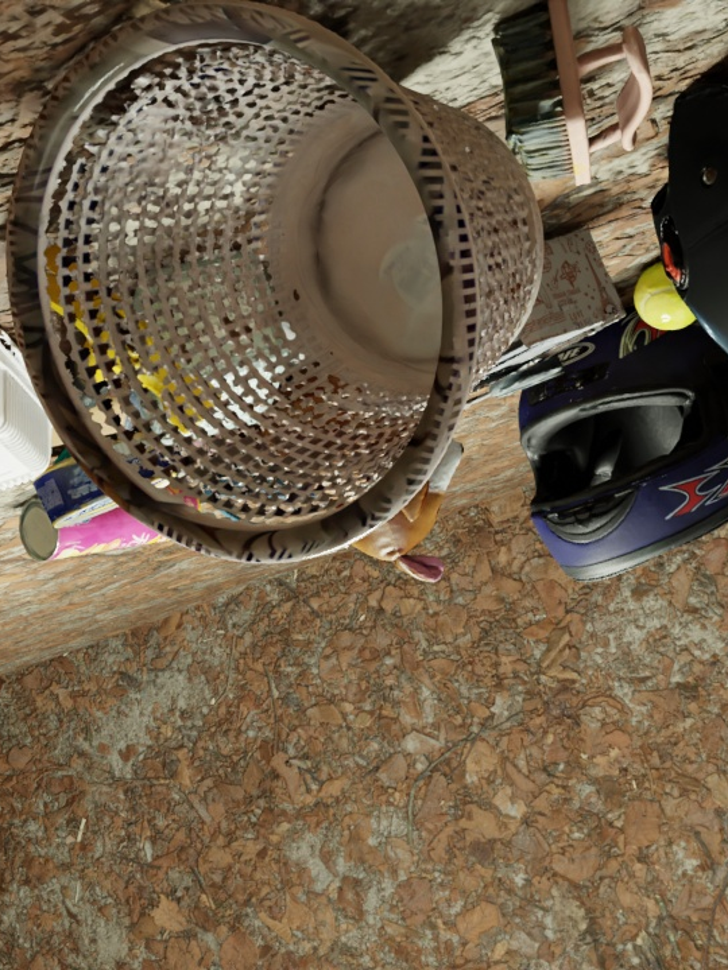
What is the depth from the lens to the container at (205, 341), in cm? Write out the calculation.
Opposite edges: (193, 244), (193, 443)
Actual size across the view ~ 13.0 cm
Size in the image = 443 - 244 = 199 px
Focal length ~ 1240 px
Depth = focal length * actual size / size in the image = 1240 * 13.0 / 199 = 81.0 cm
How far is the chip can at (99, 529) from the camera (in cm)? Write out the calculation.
Opposite edges: (19, 524), (162, 540)
Actual size across the view ~ 16.0 cm
Size in the image = sqrt((162 - 19)**2 + (540 - 524)**2) = 144 px
Depth = focal length * actual size / size in the image = 1240 * 16.0 / 144 = 137.8 cm
